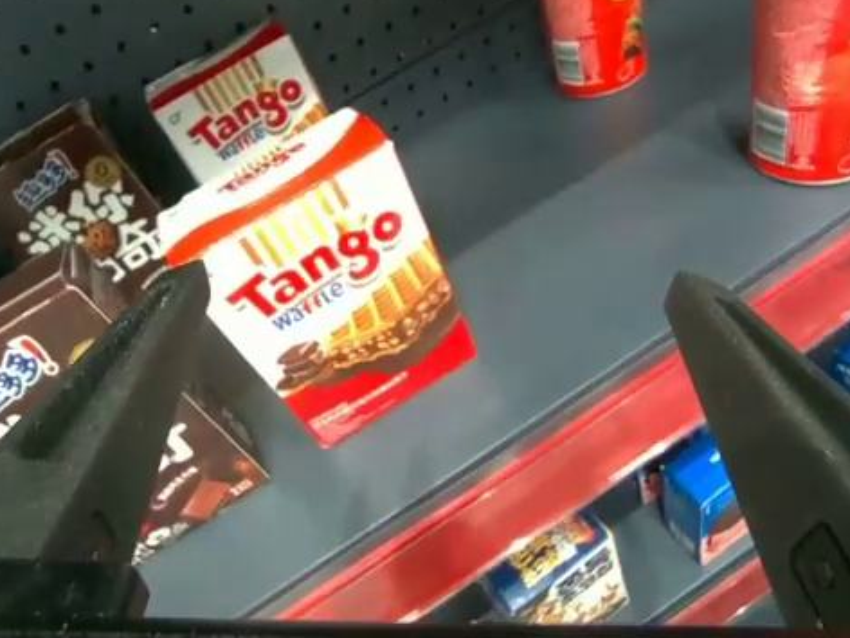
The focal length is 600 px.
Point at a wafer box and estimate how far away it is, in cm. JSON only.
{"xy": [337, 312], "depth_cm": 26.2}
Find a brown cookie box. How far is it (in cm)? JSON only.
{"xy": [53, 190], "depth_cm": 36.4}
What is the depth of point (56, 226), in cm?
37.5
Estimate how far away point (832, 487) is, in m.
0.074
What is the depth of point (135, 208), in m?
0.392
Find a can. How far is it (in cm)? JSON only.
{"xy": [845, 40], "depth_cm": 26.7}
